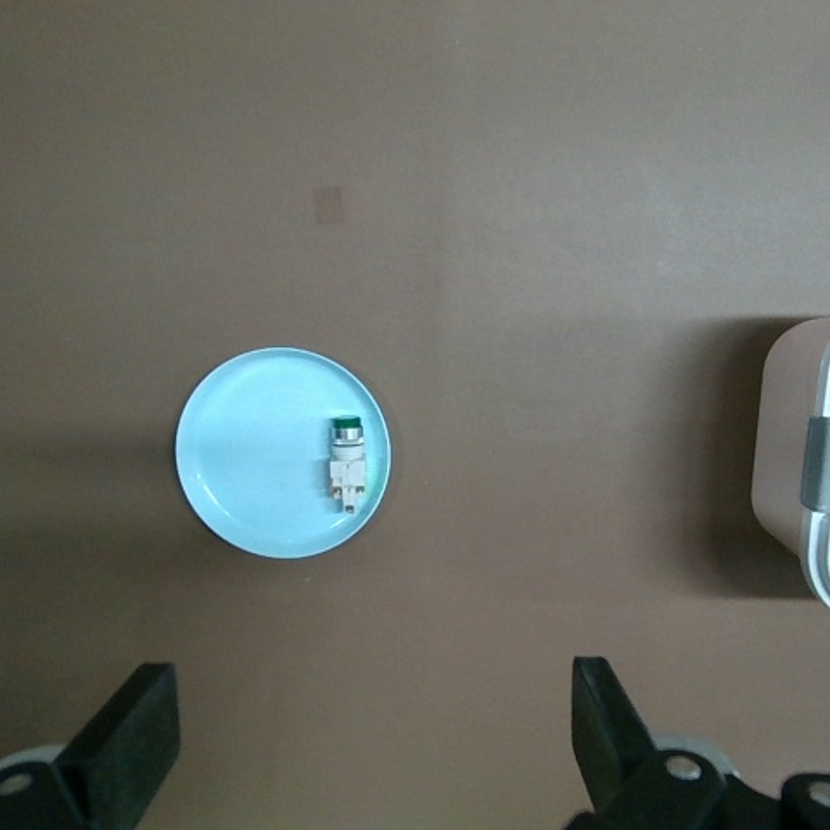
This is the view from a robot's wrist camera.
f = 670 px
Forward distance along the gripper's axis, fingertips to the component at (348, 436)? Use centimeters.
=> About 40.2 centimeters, forward only.
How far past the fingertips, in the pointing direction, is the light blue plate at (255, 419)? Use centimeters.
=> 42.5 centimeters ahead.
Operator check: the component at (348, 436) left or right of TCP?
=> Pretty sure it's left.
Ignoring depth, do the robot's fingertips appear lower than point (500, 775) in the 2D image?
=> No.
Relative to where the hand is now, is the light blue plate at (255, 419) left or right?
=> Left, no doubt.
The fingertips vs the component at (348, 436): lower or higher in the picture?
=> In the picture, the fingertips appear lower than the component at (348, 436).
